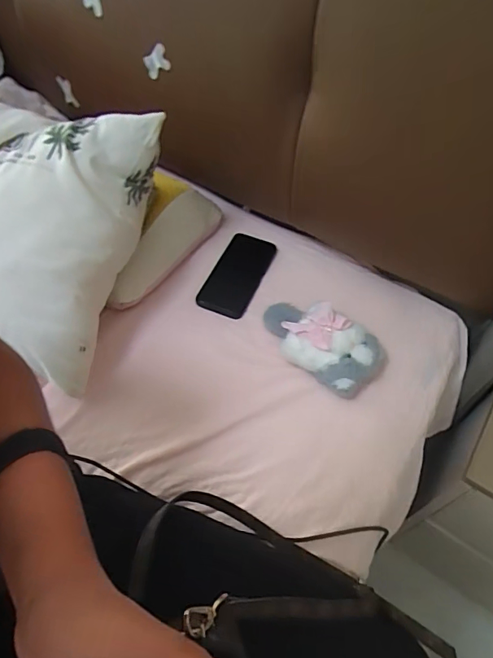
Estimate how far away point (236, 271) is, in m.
0.741
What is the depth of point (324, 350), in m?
0.610
